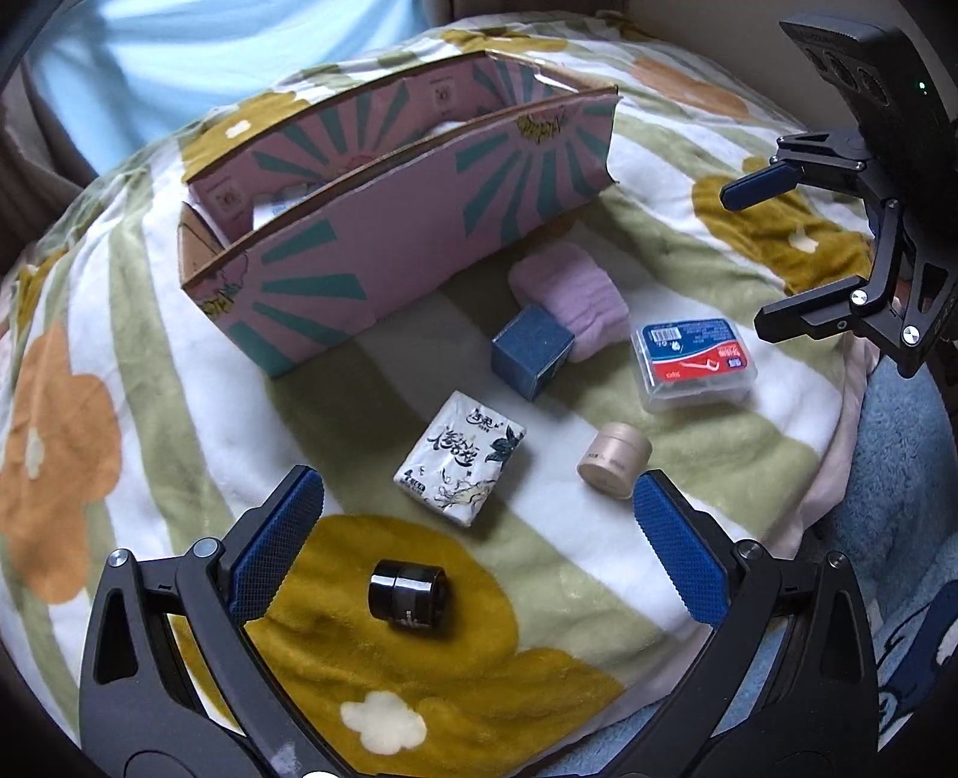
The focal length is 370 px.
Taking depth into account, the cardboard box at column 411, row 203 and the flowered green-striped blanket at column 573, row 663 are 10.2 in apart.
Measured across, the white printed tissue packet at column 457, row 460 comes to 1.8 in.
The z-distance from the camera to the cardboard box at column 411, row 203 is 7.3 in.
